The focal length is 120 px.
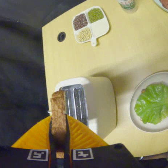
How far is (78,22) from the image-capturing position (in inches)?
18.26

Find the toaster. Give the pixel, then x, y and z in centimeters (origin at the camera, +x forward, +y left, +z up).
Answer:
[92,103], at (26.8, -2.0, -5.1)

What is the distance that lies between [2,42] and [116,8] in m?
0.622

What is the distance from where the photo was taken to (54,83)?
22.58 inches

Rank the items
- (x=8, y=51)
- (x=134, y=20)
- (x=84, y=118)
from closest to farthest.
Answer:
(x=84, y=118)
(x=134, y=20)
(x=8, y=51)

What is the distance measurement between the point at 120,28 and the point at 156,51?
167 millimetres

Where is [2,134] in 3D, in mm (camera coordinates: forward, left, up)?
(579, 497, -406)

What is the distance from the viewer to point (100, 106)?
28.9 centimetres

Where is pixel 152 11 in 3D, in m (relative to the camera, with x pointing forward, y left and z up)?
(0.310, -0.273, 0.283)

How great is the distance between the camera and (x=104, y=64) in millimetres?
435

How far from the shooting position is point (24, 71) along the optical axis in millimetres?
678

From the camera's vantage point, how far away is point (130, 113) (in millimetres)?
352

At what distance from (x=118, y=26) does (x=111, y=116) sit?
1.192 ft

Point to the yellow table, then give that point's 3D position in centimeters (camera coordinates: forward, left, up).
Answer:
[145, 44], at (34.7, -21.5, 14.2)

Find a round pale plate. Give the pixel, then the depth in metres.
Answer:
[138, 95], 0.350 metres

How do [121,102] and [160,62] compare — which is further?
[121,102]

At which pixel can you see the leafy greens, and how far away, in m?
[159,102], 0.305 m

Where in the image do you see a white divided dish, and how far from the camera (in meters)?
[102,28], 0.409 meters

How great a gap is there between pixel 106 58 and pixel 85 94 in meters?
0.219

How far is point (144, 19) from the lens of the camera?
13.13 inches

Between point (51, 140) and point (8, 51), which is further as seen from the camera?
point (8, 51)

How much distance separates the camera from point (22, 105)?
0.694 m
